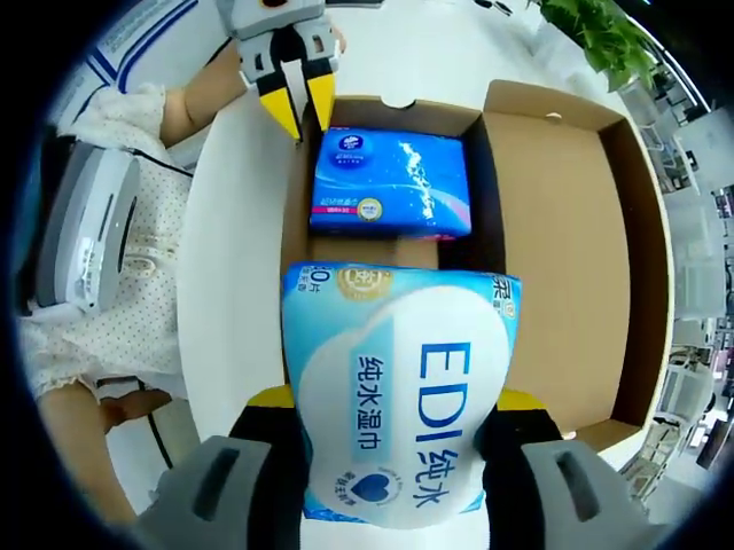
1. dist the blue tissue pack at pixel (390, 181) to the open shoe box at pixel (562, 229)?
Approx. 146 millimeters.
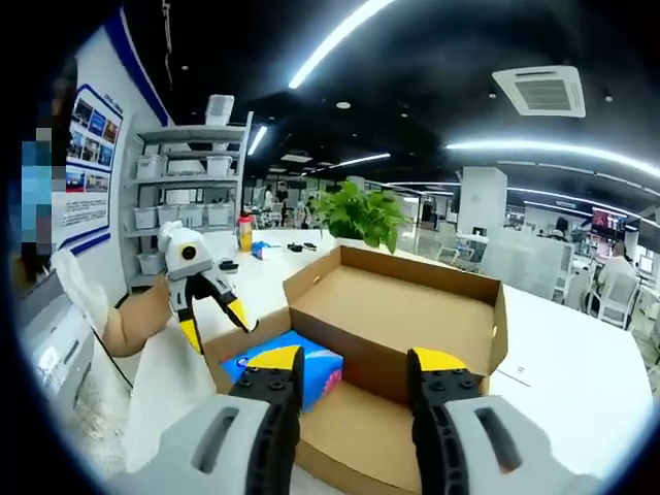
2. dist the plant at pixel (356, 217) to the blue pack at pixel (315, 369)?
Approx. 568 millimeters.
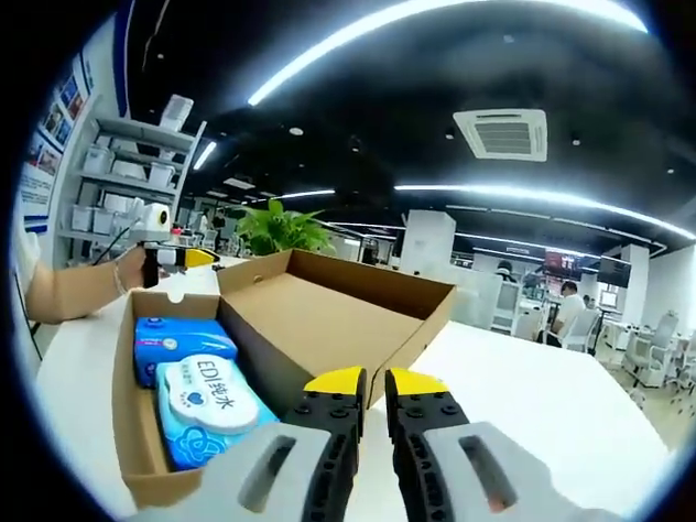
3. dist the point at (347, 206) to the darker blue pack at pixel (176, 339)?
Approx. 5245 millimeters.
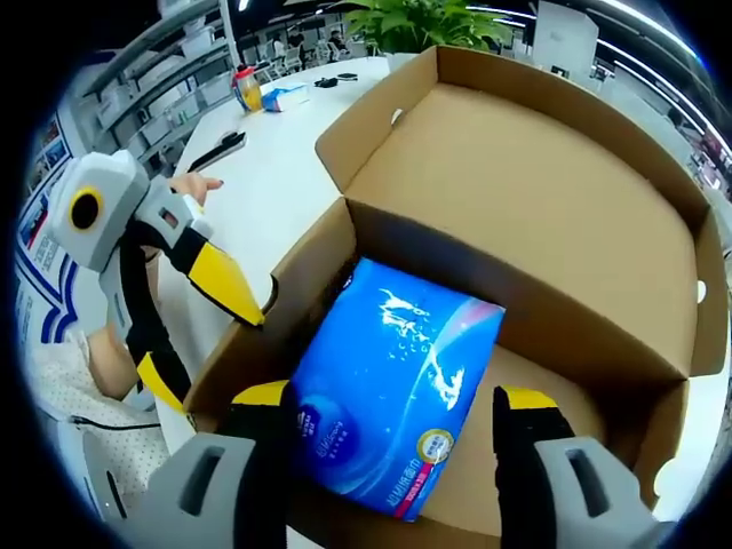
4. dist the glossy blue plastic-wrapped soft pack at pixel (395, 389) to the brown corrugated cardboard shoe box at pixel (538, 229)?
Approx. 106 millimeters.
